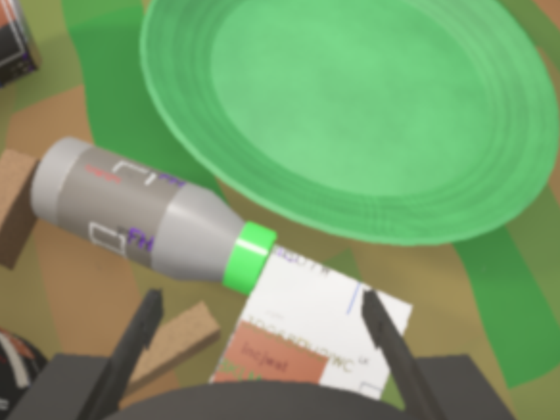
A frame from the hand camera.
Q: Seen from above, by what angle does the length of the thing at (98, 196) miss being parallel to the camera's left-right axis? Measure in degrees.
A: Roughly 21 degrees.
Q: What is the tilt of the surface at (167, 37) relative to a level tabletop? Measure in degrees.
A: Roughly 39 degrees.
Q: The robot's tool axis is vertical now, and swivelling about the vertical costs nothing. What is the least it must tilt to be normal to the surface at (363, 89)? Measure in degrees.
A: Roughly 0 degrees.
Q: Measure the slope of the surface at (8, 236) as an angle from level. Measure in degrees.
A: Roughly 89 degrees.
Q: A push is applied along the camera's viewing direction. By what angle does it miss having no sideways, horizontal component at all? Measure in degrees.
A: Roughly 26 degrees.
